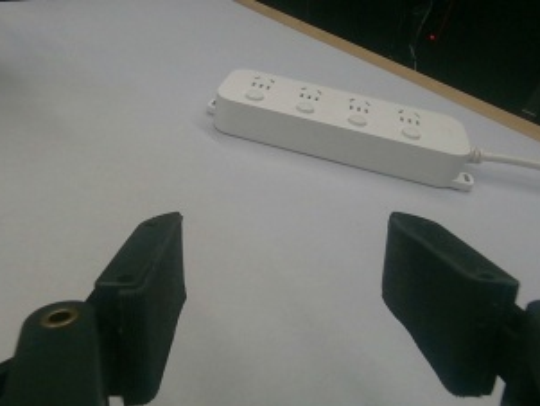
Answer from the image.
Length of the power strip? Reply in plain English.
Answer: Roughly 0.194 meters.
